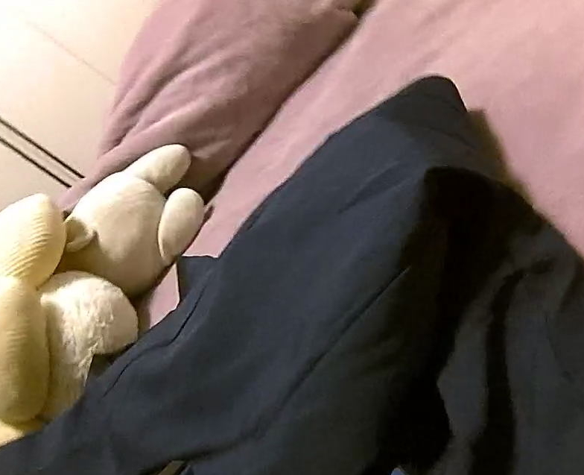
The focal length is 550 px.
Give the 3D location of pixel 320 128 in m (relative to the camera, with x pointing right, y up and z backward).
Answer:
(0.027, 0.106, -0.533)

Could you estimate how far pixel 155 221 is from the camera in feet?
2.190

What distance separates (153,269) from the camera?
66.9cm

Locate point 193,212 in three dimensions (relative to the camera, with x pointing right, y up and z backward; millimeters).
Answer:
(-117, 31, -662)

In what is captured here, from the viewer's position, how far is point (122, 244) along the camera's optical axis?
0.652 meters

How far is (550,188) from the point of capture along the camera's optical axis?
0.237 m

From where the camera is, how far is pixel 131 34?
189.0 centimetres

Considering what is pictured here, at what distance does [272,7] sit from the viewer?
0.660m

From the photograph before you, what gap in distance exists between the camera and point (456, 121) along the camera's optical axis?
0.276m

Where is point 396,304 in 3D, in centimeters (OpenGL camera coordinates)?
(3.1, -1.9, -16.1)

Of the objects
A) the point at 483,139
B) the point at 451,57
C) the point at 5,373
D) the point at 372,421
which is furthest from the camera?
the point at 5,373

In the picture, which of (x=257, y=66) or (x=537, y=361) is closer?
(x=537, y=361)

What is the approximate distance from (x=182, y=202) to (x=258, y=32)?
23.2 cm

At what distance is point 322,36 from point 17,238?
43.4 cm

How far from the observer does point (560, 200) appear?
0.227 meters

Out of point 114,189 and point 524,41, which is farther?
point 114,189

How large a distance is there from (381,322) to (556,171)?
14.0 cm

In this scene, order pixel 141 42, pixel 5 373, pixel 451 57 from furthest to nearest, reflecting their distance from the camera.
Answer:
1. pixel 141 42
2. pixel 5 373
3. pixel 451 57

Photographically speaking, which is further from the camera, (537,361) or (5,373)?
(5,373)

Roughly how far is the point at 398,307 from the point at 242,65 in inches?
22.54

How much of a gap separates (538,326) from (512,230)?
0.136ft

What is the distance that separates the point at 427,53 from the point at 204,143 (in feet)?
1.149

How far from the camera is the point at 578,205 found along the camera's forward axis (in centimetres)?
21.7
